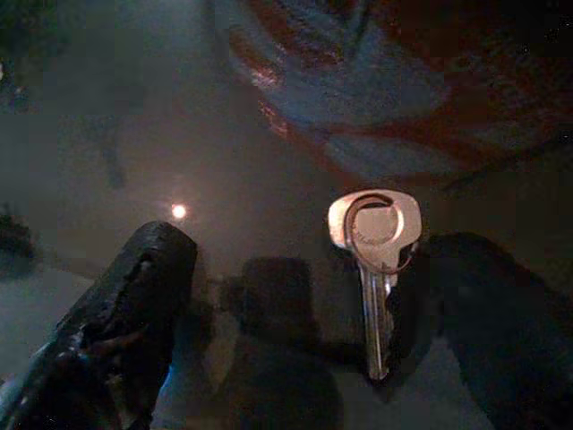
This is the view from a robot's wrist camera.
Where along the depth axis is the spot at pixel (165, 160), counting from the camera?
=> Approximately 11.9 cm
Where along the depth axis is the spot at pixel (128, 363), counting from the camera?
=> Approximately 6.6 cm
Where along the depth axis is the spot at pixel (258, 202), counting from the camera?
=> Approximately 11.5 cm
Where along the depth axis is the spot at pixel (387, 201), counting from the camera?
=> Approximately 9.9 cm
